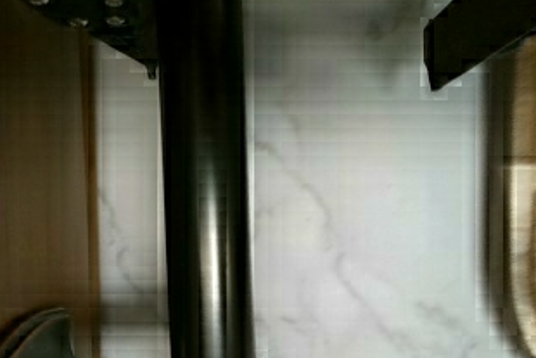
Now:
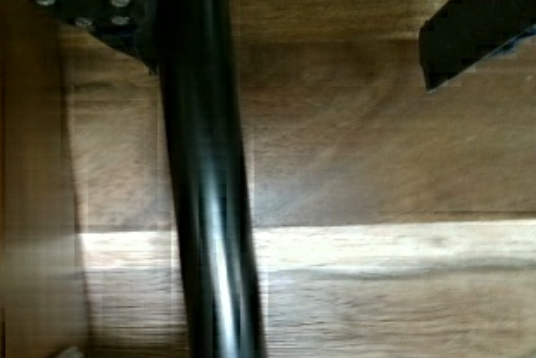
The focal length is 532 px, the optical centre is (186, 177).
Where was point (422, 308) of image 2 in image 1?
out of view
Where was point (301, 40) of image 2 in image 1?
out of view
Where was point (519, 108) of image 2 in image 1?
out of view
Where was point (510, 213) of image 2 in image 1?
out of view
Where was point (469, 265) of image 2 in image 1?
out of view
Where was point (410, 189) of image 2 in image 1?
out of view
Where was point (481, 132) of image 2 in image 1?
out of view
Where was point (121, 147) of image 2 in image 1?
out of view
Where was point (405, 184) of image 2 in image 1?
out of view
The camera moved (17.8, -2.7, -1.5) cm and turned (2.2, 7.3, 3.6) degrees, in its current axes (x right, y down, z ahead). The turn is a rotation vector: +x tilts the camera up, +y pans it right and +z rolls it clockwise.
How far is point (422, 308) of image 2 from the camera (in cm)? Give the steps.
In image 1: out of view, so can't triangulate
Depth by eye ≈ 20.8 cm
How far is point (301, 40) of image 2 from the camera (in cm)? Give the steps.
In image 1: out of view, so can't triangulate
Depth by eye ≈ 20.8 cm
